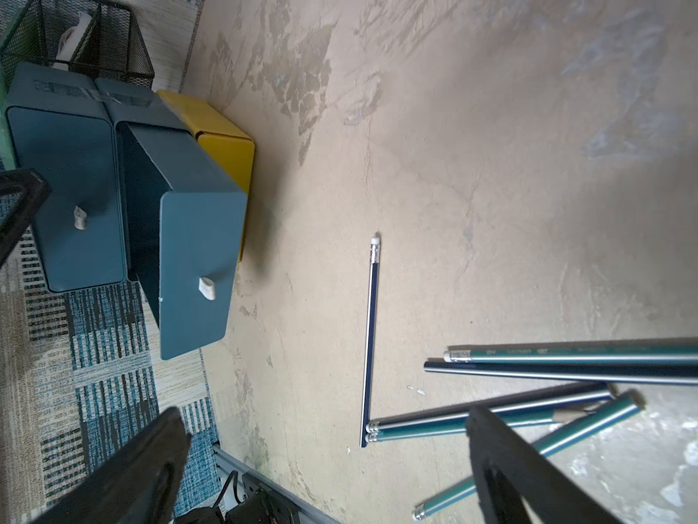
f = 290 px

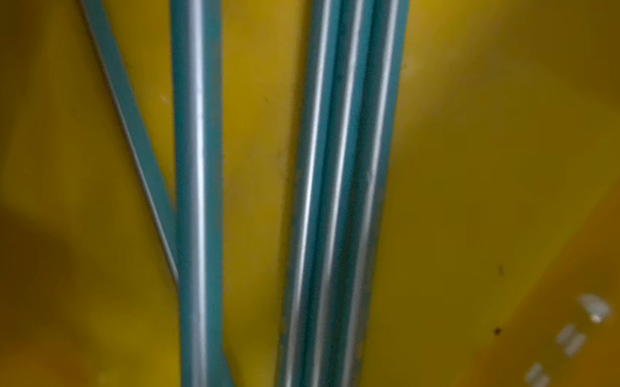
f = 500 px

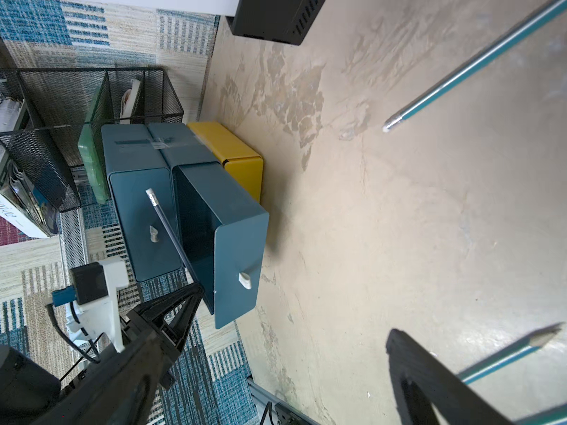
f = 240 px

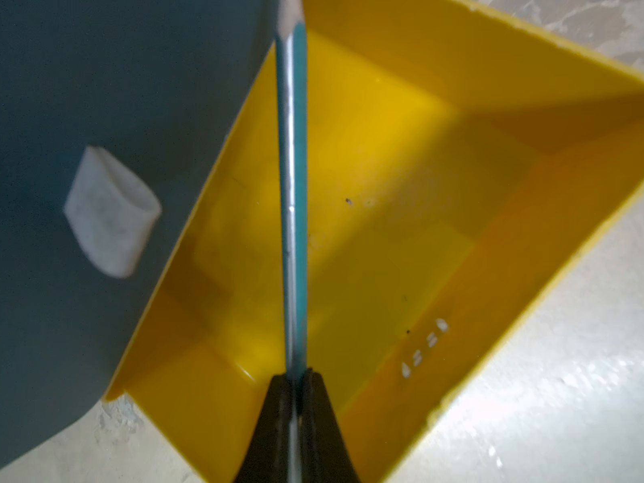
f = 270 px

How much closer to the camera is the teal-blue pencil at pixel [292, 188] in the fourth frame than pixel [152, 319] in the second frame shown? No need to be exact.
3 inches
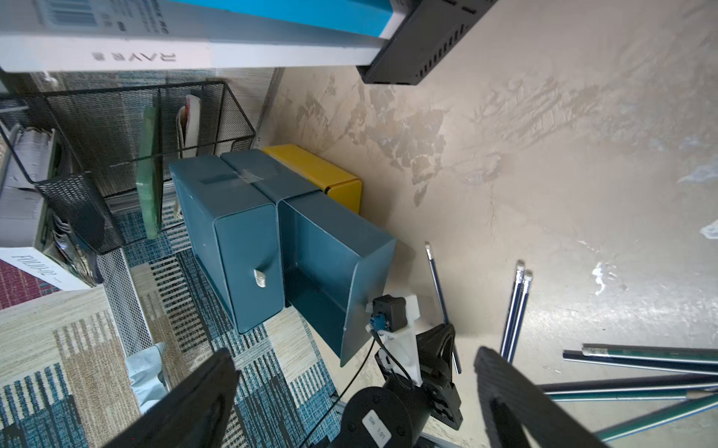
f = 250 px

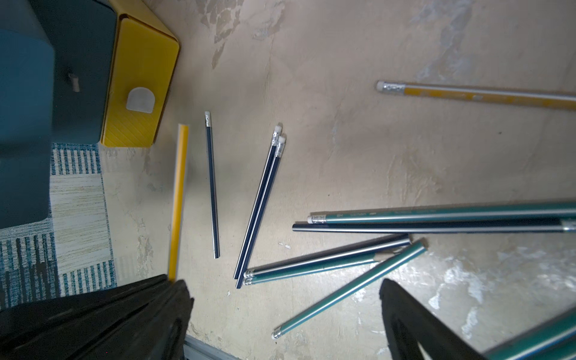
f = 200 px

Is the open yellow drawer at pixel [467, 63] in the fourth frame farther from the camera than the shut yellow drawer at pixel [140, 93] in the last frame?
Nope
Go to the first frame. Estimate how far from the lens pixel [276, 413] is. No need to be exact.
17 inches
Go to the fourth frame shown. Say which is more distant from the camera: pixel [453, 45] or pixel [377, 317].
Pixel [377, 317]
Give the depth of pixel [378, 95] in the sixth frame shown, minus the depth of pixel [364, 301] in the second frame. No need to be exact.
1 inch
